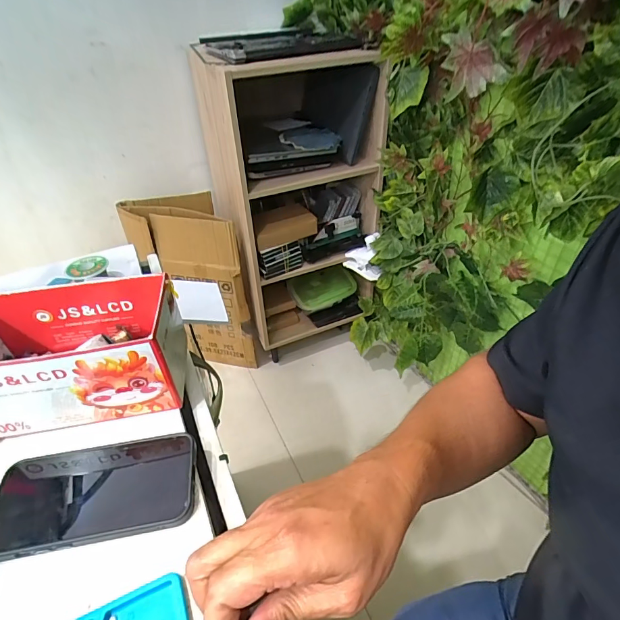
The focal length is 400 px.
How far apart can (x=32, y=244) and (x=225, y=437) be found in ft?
2.963

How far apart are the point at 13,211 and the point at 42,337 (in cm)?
109.0

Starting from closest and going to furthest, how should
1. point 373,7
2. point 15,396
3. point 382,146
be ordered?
point 15,396
point 373,7
point 382,146

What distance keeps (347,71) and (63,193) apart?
95.4 cm

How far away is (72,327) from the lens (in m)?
0.402

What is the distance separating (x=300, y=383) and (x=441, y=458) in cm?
105.5

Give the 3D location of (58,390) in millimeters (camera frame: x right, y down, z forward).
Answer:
(-208, 66, 327)

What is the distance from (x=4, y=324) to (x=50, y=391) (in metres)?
0.115

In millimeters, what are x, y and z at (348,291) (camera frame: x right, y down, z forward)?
(130, -62, 1326)

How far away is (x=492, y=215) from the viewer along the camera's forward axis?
753mm

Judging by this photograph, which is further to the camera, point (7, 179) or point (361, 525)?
point (7, 179)

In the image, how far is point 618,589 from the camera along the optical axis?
207 millimetres

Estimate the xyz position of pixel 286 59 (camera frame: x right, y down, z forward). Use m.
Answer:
(-0.052, -0.556, 0.876)

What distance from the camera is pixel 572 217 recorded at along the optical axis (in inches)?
23.11

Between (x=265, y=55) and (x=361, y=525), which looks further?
(x=265, y=55)

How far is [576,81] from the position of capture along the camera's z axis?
0.539 metres

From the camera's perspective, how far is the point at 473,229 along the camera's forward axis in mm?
850

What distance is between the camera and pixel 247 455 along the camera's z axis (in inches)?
44.05

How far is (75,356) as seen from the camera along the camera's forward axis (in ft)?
1.007

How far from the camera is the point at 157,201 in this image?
1.203 meters

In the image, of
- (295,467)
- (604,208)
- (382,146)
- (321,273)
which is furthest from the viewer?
(321,273)

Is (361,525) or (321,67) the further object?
(321,67)

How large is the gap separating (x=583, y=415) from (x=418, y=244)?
834 millimetres
